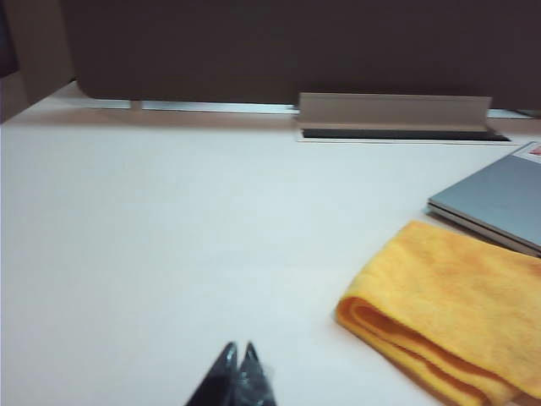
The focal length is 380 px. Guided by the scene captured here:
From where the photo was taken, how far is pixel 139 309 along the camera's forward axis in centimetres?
30.8

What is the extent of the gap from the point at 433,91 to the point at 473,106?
8.2 centimetres

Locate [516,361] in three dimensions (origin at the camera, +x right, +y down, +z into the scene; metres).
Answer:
(0.161, 0.106, 0.259)

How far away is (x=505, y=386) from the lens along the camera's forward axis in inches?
9.88

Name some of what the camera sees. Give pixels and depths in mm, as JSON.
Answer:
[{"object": "laptop", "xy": [499, 199], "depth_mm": 450}, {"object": "rag", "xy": [456, 309], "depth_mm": 304}]

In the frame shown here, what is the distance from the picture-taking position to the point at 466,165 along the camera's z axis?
585 mm

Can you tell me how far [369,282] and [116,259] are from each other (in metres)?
0.232

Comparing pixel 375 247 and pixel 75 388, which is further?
pixel 375 247

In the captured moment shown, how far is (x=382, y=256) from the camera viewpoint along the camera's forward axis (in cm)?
35.2

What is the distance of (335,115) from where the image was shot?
0.740 m

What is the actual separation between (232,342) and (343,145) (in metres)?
0.432

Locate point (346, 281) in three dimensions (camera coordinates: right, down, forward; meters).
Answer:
(0.062, 0.070, 0.347)

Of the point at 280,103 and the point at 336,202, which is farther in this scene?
the point at 280,103

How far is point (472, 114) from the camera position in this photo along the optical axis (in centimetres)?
75.2

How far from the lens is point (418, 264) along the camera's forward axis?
1.149 feet

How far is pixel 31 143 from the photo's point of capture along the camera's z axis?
0.597m

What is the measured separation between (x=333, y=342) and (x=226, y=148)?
0.396 meters

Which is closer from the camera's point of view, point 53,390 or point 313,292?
point 53,390
